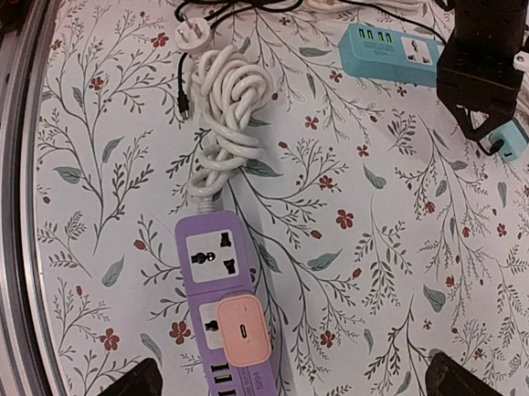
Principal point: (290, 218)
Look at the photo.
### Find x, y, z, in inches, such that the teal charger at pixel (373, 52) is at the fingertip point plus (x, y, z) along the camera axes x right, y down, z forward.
(3.2, -8.4, 6.9)

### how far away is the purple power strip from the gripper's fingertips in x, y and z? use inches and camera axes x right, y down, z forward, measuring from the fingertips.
(-2.3, -1.4, 4.8)

